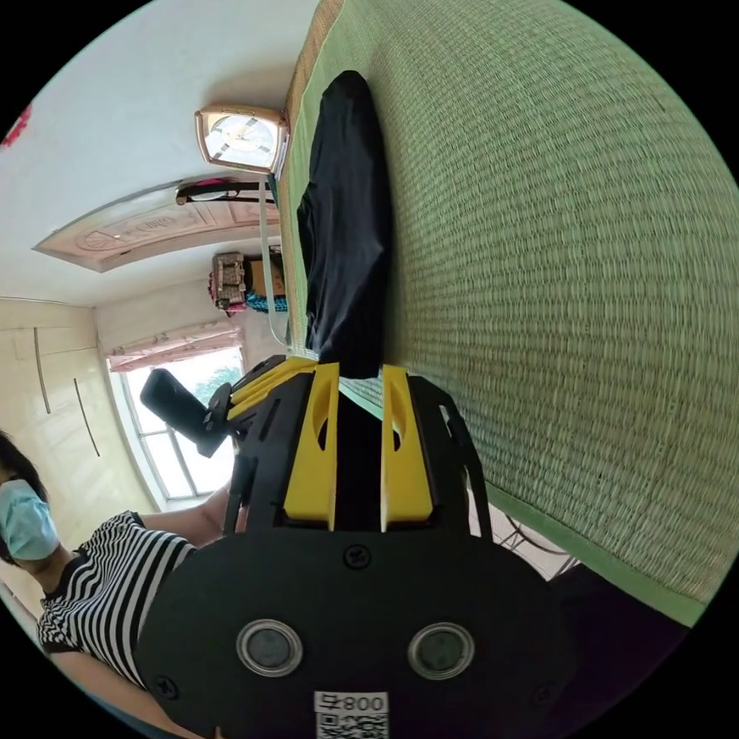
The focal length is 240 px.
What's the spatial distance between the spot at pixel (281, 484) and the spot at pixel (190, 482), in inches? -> 196.5 inches
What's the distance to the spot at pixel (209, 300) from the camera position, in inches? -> 112.4 inches
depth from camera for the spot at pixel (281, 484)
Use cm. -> 6.3 centimetres
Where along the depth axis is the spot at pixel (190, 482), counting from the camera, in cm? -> 326.2 centimetres
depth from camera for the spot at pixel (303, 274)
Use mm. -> 646 millimetres
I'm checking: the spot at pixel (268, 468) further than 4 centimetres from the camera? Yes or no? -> Yes
